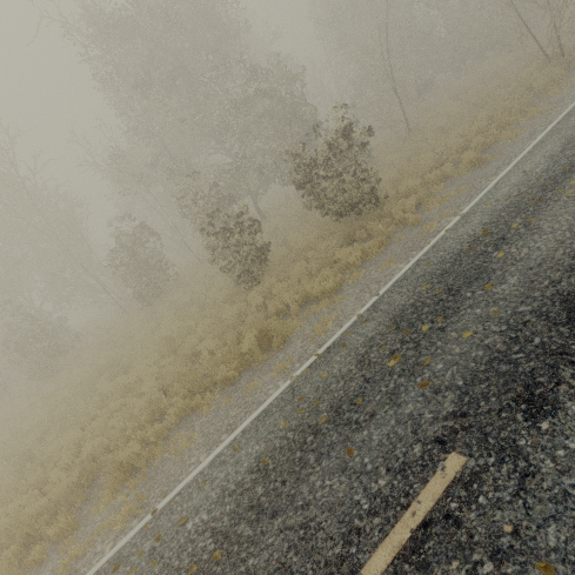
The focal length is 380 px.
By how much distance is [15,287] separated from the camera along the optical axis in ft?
78.5

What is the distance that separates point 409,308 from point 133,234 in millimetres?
18433

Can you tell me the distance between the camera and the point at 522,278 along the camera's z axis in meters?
5.76

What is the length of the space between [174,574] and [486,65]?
32.9 meters

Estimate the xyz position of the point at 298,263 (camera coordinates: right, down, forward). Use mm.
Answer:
(316, -731, 12095)

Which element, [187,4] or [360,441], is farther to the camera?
[187,4]

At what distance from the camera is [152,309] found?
19635mm

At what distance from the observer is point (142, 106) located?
18.8 meters

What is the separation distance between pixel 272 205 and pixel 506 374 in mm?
24378

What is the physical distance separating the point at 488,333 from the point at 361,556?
10.7 ft

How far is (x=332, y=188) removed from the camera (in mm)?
12133

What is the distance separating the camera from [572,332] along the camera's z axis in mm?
4445

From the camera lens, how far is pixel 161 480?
6.84m

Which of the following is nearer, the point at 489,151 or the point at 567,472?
the point at 567,472

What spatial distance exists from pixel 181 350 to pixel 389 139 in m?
19.2

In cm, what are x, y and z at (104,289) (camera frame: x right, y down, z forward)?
(-1134, 18, 2292)

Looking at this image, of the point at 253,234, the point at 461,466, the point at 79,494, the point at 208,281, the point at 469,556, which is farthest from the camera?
the point at 208,281

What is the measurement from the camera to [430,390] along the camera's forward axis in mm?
4830

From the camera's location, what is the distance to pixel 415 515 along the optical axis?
3579mm

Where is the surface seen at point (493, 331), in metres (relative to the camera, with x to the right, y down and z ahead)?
(2.78, 0.60, 5.14)

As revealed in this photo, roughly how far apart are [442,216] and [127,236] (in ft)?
60.4

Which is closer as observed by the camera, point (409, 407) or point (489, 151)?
point (409, 407)

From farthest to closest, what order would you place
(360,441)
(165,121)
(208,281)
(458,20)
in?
(458,20)
(165,121)
(208,281)
(360,441)
